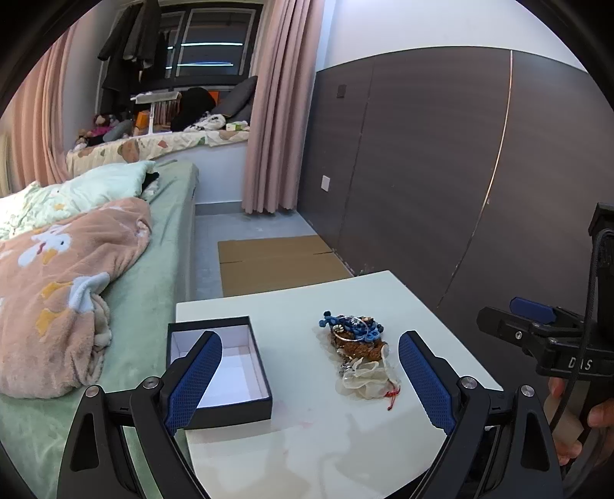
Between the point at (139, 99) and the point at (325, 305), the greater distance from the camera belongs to the point at (139, 99).
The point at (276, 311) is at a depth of 37.2cm.
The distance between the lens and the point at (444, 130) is 62.7cm.
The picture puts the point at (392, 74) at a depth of 75.5cm.
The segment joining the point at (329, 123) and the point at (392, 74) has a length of 59.5cm.
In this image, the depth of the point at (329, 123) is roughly 129.6cm.
